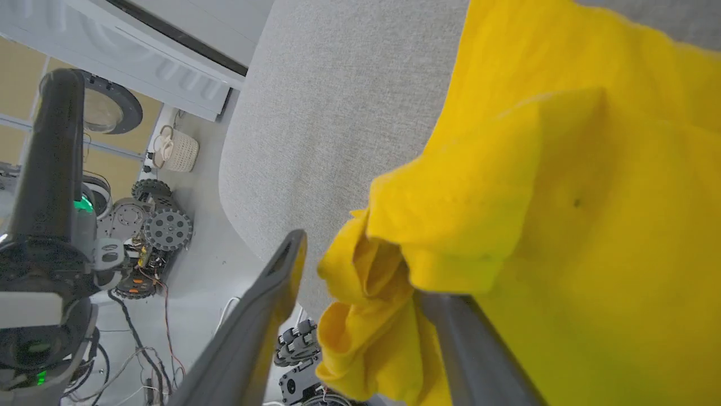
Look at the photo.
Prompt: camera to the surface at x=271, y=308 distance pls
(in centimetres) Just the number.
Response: 7.4

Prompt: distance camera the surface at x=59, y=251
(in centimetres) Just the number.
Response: 15.2

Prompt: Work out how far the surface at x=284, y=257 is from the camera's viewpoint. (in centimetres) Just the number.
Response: 9.2

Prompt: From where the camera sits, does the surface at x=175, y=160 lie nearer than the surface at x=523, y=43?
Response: no

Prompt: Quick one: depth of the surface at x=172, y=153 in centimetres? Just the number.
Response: 182.7

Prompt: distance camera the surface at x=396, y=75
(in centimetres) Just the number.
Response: 18.1

